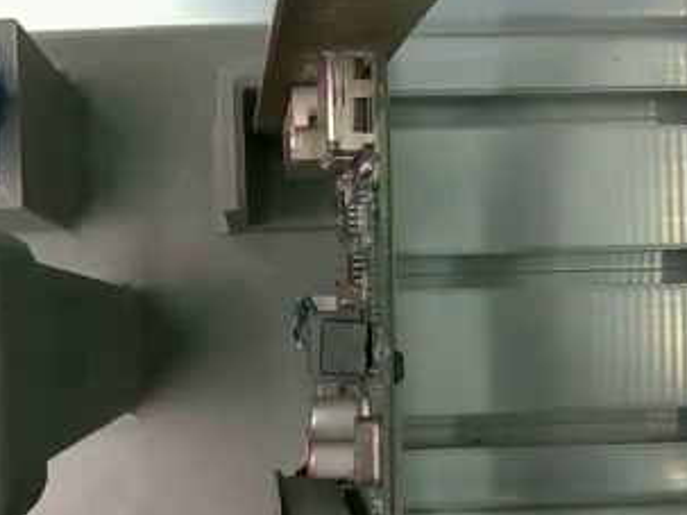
[request] distance camera the spot at column 182, row 318
Give it in inches.
[reply] 8.4
[request] Please estimate how far the spot at column 239, row 404 lies from the spot at column 105, row 486. Give it in inches.
[reply] 1.5
[request] Estimate the camera's range to the spot at column 427, row 436. Give it in inches.
[reply] 8.7
[request] What depth would a depth sensor at the camera report for the spot at column 295, row 282? Give it in inches.
[reply] 8.5
[request] Give me the depth of the spot at column 105, row 486. Give it in inches.
[reply] 8.2
[request] Estimate how far the spot at column 175, row 382 lies from the spot at column 427, row 436 in the physical scene. Give it in inches.
[reply] 2.5
